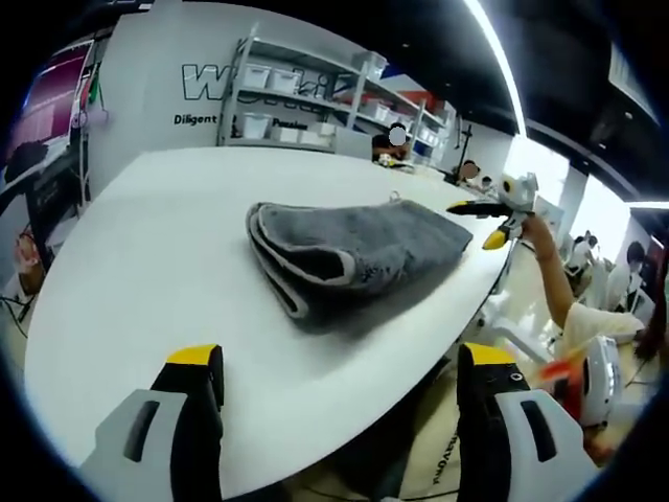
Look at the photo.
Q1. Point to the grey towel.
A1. (x=355, y=256)

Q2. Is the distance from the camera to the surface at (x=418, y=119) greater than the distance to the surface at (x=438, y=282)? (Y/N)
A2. Y.

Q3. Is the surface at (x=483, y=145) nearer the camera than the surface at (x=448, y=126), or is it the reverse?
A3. The surface at (x=448, y=126).

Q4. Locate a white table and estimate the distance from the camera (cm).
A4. (x=157, y=272), 15.7 centimetres

